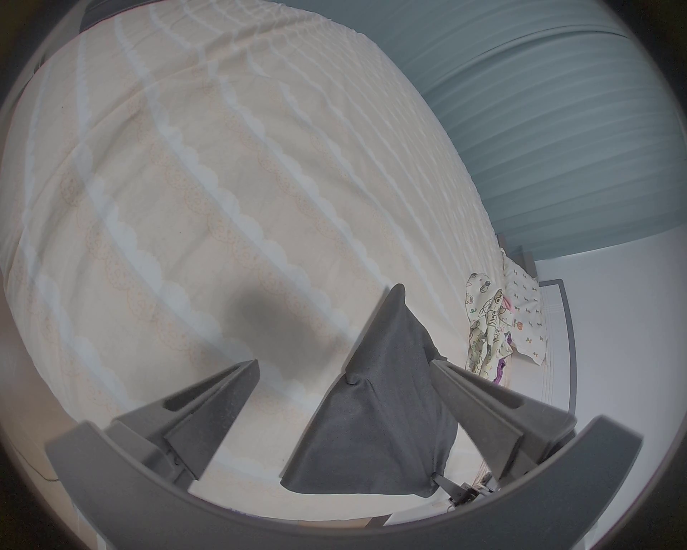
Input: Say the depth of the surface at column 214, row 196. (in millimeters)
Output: around 121mm
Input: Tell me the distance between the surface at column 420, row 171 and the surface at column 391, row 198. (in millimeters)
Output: around 193mm
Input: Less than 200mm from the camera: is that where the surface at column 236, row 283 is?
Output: yes
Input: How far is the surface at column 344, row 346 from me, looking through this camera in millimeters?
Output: around 174mm
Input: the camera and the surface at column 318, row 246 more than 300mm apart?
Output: no
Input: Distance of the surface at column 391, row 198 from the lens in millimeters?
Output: around 267mm
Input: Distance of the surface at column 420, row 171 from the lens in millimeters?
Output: around 373mm
